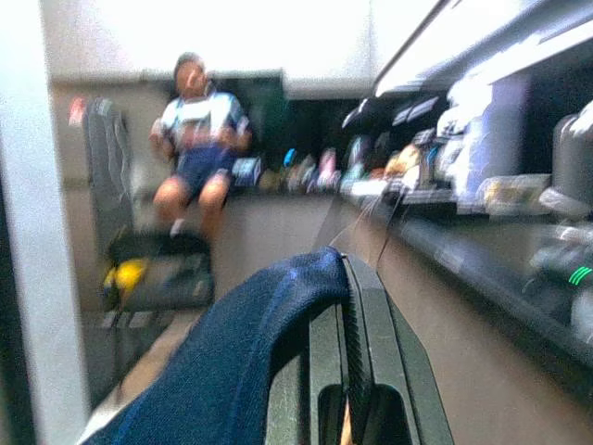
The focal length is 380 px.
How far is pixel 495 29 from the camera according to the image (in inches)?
40.82

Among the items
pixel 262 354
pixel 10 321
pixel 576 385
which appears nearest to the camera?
pixel 262 354

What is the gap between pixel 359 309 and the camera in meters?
0.079

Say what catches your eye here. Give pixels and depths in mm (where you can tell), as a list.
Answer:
- person (199, 139)
- blue cloth (232, 372): 66 mm

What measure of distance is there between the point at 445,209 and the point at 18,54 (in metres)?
1.099

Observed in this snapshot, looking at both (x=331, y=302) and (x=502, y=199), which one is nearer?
(x=331, y=302)

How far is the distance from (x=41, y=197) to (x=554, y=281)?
110.7cm

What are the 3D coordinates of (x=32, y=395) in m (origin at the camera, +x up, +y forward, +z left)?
(-0.433, 0.923, 0.654)

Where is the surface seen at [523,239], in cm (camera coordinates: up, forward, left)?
(-4.5, 84.7, -51.3)

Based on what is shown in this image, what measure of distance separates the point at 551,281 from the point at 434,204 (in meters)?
0.511

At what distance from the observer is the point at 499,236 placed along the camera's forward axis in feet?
2.779

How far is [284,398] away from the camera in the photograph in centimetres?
6.3

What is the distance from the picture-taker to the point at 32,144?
947mm

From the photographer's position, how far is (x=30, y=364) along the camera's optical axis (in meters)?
0.920

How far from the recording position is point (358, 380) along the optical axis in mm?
68

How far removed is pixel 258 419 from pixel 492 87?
1.202 meters

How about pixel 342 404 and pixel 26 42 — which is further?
pixel 26 42

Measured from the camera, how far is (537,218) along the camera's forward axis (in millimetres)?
873
